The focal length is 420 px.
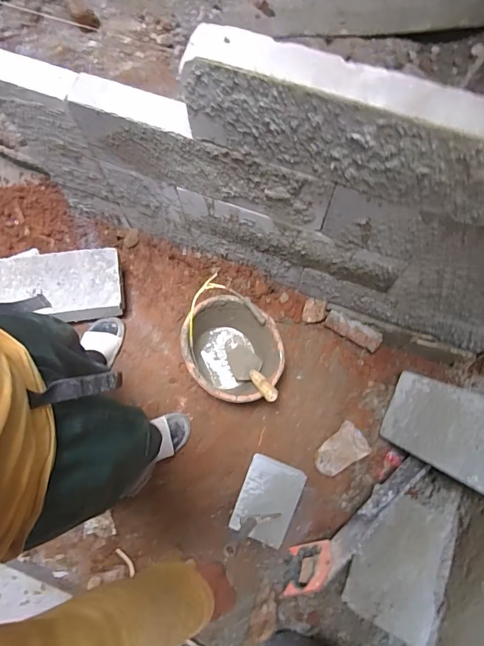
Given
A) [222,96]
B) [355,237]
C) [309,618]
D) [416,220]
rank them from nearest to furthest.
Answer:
1. [222,96]
2. [416,220]
3. [355,237]
4. [309,618]

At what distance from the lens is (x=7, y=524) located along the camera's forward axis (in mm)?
364

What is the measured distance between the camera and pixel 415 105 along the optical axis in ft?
2.04

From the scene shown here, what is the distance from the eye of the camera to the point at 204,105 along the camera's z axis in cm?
74.4

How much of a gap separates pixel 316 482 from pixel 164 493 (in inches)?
16.95

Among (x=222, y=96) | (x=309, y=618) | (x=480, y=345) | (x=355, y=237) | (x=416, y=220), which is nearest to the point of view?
(x=222, y=96)

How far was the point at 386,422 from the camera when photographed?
119.0 cm

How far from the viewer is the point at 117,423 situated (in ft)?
2.08

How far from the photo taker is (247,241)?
117.4 cm

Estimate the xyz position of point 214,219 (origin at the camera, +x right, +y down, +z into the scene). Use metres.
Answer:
(-0.074, -0.277, 1.119)

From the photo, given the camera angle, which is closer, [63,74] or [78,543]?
[63,74]

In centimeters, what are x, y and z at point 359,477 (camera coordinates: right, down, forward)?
(33.2, 43.8, 118.4)

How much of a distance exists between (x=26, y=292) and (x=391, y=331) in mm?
1112

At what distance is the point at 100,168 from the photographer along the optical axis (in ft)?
3.63

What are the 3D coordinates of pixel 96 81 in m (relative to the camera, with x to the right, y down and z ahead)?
(-0.311, -0.515, 0.893)

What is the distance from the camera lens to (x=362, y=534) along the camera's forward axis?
108.4cm

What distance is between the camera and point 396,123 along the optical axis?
2.077ft

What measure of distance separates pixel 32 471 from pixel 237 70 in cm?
61.8

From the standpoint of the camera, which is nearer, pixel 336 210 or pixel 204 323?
pixel 336 210

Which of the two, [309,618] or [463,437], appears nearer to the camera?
[463,437]

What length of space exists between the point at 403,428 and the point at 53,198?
1364 mm

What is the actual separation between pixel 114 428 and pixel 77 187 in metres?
0.90

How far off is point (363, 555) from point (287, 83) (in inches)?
42.26
